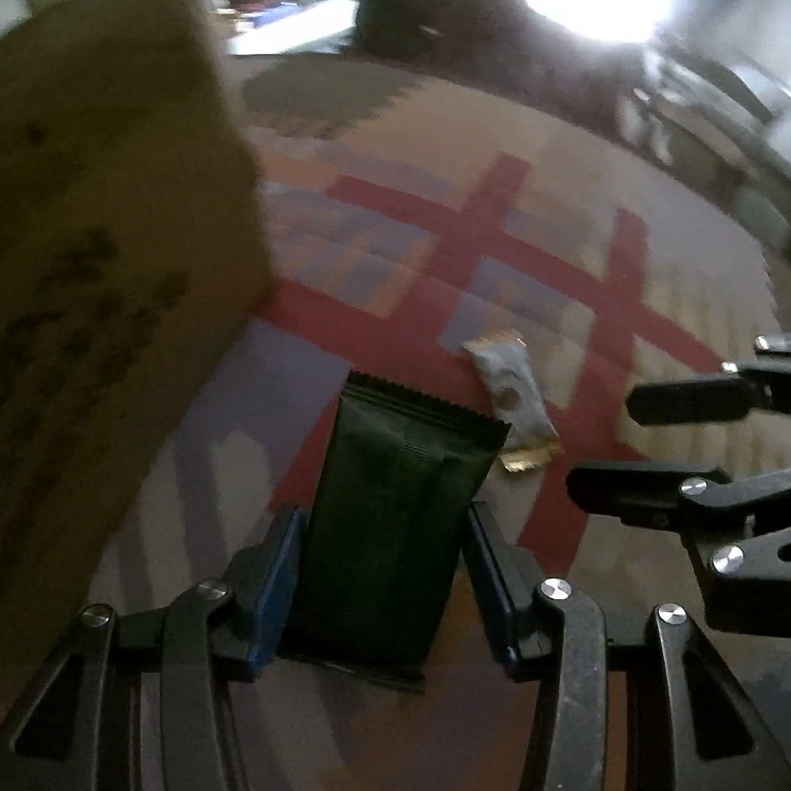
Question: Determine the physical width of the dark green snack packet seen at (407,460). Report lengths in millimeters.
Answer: around 45 mm

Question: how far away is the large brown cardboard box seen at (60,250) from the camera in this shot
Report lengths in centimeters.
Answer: around 7.3 cm

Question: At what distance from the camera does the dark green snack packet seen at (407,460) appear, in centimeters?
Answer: around 12.1 cm

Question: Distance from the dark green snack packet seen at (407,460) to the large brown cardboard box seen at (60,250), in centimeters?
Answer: around 11.5 cm

